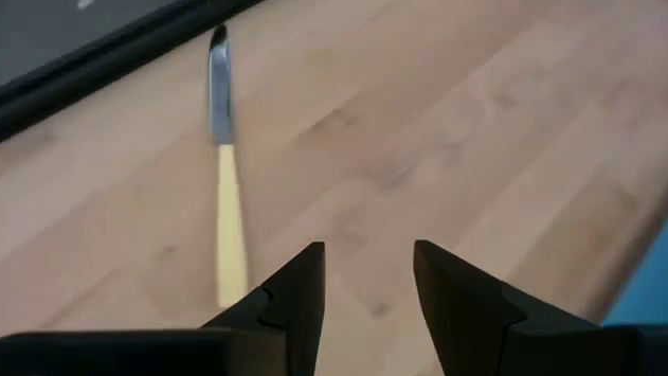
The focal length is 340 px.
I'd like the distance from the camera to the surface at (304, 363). The camera is 0.073 m from the surface at (304, 363).
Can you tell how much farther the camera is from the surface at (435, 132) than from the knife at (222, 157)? 0.039 m farther.
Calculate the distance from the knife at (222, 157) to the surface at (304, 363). Estimated: 0.201 m.
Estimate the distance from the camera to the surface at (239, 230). That's 0.235 m.
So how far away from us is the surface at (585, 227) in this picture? 0.290 m from the camera.
